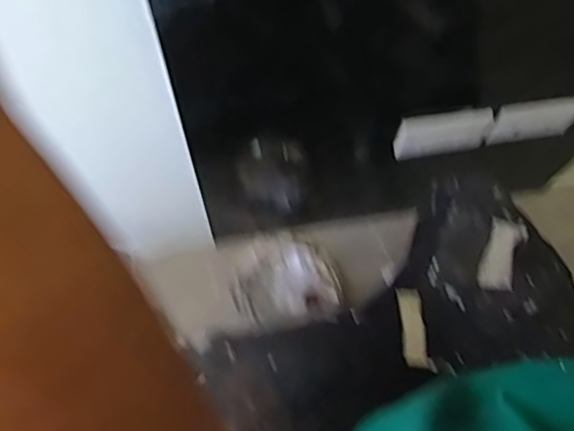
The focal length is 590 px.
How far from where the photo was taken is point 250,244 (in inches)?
39.29

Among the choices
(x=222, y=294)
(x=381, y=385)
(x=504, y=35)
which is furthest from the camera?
(x=222, y=294)

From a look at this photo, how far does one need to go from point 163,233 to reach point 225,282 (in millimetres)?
130

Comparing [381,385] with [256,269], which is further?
[256,269]

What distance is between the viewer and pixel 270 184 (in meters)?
1.036

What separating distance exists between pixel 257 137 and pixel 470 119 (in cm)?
37.9

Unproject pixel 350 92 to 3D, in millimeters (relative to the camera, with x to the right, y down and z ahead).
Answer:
(104, -202, 976)

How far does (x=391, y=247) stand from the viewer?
1.030 metres

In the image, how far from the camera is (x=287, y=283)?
1.004 meters

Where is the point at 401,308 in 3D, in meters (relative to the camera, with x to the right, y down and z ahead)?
(0.143, 0.116, 0.741)

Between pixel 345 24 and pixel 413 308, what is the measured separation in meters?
0.460

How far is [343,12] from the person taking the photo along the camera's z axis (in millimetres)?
918

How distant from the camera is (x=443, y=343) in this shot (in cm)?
71.7

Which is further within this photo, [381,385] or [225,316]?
[225,316]

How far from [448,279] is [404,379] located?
0.440ft

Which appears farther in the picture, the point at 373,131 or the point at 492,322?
the point at 373,131

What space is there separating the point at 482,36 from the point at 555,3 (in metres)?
0.106

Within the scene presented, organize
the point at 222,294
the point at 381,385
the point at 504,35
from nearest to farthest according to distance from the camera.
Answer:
the point at 381,385 < the point at 504,35 < the point at 222,294

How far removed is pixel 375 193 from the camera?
102.3 cm

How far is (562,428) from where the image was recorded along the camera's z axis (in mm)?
306

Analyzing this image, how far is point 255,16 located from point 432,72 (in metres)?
0.293

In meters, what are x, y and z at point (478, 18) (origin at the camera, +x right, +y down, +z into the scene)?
(0.278, -0.286, 0.863)

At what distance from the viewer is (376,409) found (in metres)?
0.690
